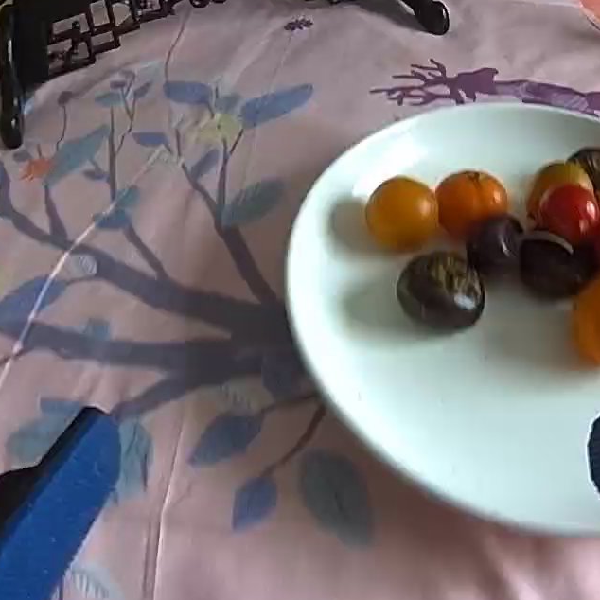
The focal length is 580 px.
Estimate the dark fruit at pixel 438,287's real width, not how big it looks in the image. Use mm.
39 mm
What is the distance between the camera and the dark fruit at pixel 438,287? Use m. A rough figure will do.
0.25 m
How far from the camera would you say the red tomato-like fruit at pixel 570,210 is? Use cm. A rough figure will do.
26 cm
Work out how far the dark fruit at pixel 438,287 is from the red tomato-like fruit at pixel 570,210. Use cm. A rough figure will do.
7 cm
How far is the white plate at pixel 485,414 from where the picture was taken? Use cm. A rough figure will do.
23 cm
